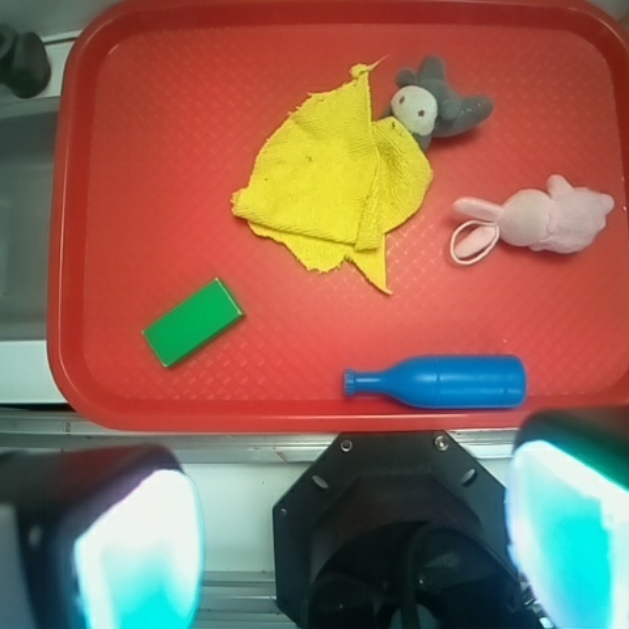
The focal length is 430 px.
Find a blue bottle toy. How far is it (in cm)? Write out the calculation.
Pixel: (438, 380)
Opposite edges: (343, 382), (526, 382)
Apparent size = 526 − 343 = 183 px
Real size ≈ 11.2 cm
Distance from the camera = focal length × real size / apparent size = 430 × 11.2 / 183 = 26.3 cm
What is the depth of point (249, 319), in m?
0.295
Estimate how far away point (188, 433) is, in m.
0.279
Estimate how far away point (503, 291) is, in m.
0.298
